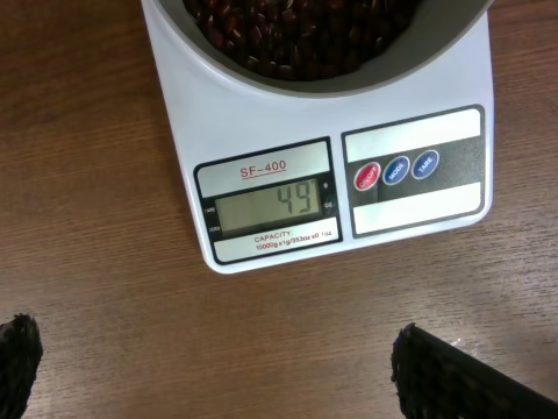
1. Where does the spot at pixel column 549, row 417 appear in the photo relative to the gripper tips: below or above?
below
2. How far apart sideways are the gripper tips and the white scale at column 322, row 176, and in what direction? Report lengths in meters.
right by 0.050 meters
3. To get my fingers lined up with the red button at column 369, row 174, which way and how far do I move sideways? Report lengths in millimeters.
right by 73 millimeters
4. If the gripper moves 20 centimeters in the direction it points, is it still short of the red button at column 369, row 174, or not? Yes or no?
no
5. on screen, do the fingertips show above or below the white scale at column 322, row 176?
below
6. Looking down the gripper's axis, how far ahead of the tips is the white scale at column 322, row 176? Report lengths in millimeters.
106 millimeters
